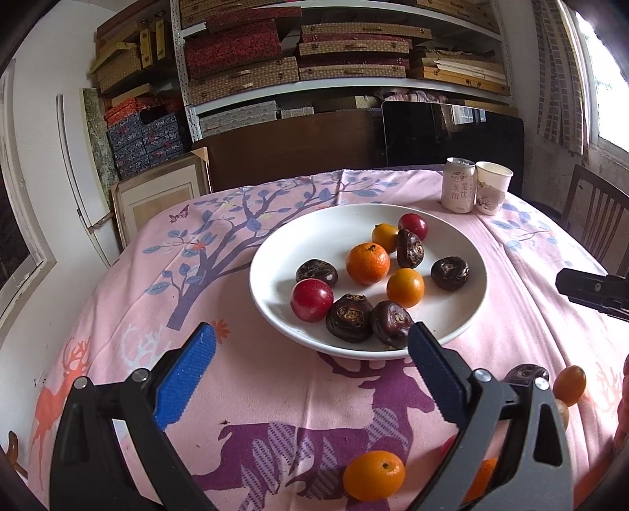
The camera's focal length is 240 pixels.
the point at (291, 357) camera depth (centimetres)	19.9
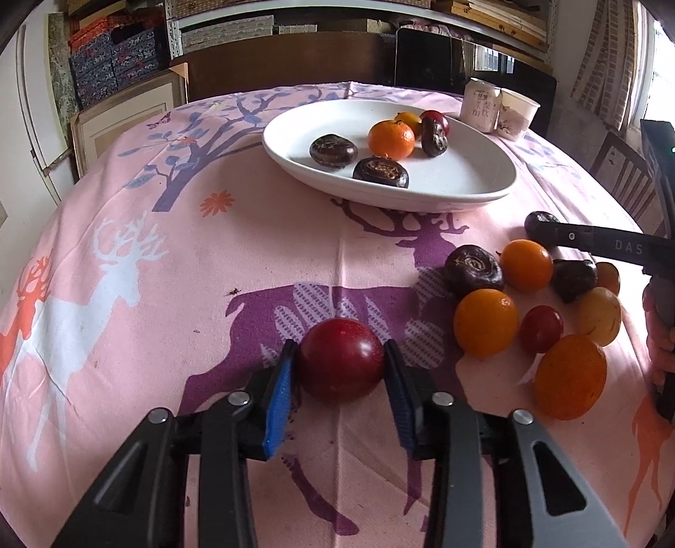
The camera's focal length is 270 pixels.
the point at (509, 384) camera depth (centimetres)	12.0
